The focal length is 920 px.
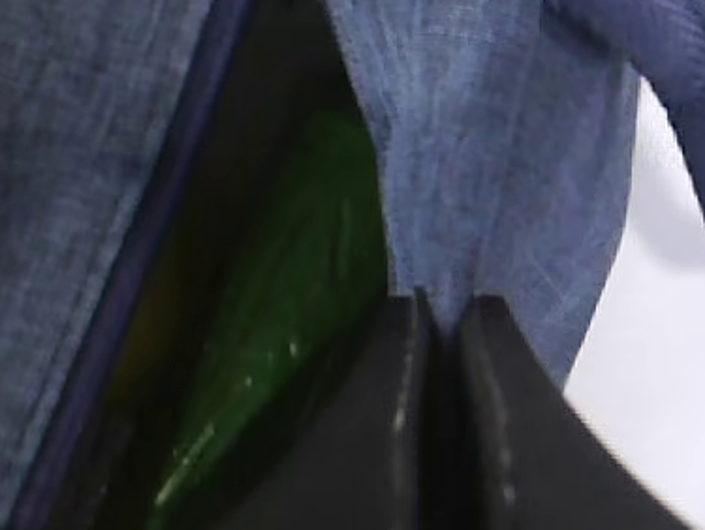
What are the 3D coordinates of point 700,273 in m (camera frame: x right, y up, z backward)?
(0.114, -0.003, -0.296)

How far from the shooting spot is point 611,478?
0.078 meters

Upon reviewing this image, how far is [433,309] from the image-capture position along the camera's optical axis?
112 mm

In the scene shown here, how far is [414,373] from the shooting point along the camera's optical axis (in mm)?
97

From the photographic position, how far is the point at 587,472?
0.079 metres

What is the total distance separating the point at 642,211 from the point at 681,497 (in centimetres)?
9.1

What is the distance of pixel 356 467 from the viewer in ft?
0.267

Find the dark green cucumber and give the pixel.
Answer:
[266,331]

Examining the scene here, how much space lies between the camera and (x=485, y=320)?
0.351 feet

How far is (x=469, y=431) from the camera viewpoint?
9.6 centimetres

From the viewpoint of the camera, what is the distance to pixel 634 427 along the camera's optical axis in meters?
0.295

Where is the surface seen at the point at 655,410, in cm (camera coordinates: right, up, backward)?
(9.7, -4.7, -29.5)
